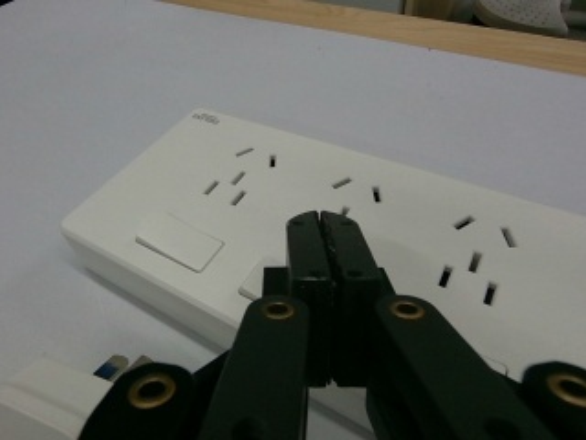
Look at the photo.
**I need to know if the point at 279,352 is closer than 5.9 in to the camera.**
yes

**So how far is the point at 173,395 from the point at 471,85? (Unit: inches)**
9.2 in

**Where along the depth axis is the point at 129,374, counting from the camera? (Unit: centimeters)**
5.9 cm

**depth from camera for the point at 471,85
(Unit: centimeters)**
22.8 cm

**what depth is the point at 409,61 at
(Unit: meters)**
0.252 m

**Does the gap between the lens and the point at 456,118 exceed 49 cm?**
no

